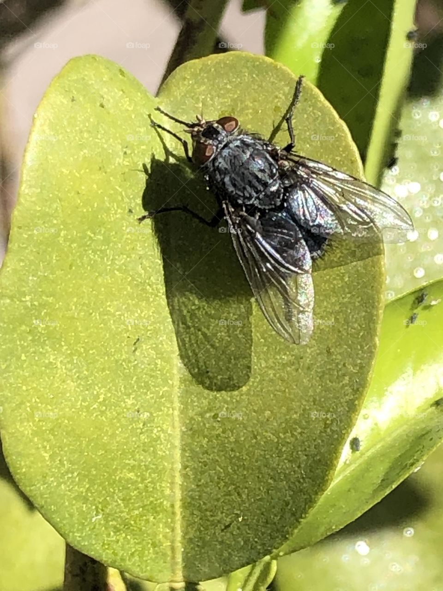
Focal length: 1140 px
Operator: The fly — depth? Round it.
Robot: 7 cm.
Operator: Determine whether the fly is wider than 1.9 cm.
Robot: No.
